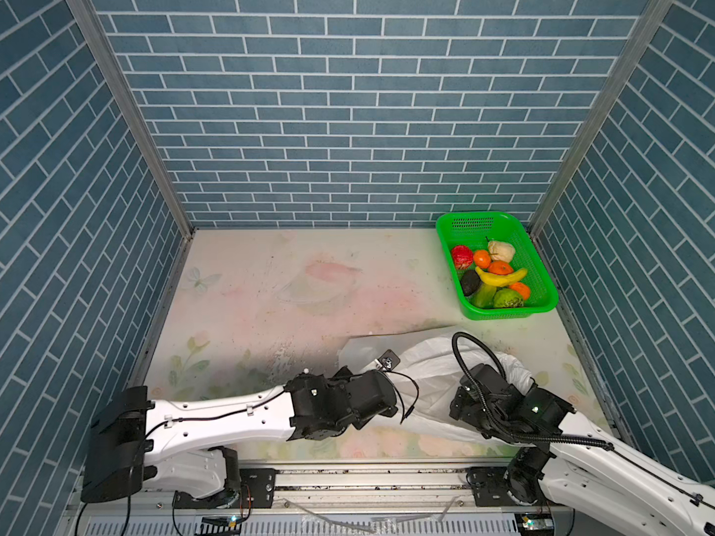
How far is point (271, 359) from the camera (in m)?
0.94
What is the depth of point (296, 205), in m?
1.21
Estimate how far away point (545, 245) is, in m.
1.24
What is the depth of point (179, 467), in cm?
51.7
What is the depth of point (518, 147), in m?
1.04
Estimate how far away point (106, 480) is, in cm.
40.1
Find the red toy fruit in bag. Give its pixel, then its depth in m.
(462, 256), 1.092 m
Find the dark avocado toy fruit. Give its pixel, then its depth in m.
(471, 280), 1.041 m
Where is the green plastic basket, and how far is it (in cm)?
(496, 267), 107.3 cm
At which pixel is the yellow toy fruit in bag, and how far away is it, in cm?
(488, 280), 101.5 cm
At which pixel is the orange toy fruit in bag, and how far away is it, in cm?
(499, 267), 107.5 cm
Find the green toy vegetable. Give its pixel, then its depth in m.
(484, 297), 1.007 m
